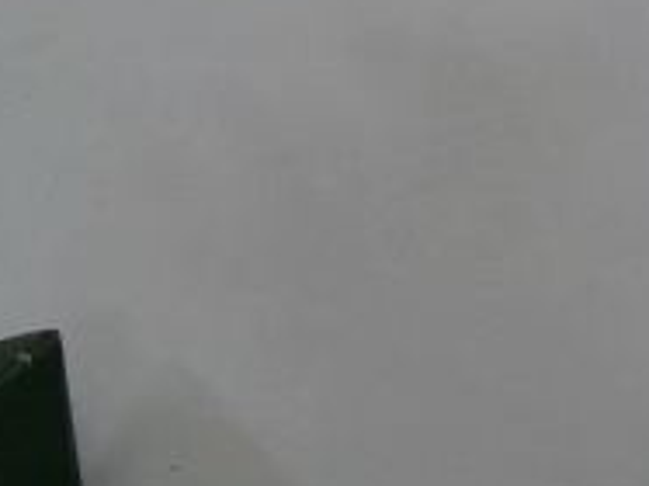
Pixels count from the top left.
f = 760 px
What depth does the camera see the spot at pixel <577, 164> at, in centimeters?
11.6 cm
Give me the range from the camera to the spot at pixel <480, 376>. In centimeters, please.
10.0 cm
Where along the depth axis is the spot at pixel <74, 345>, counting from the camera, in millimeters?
107 mm
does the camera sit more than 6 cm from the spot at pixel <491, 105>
yes
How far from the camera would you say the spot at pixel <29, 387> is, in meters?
0.076 m
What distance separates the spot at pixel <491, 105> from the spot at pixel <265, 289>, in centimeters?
4.8 cm
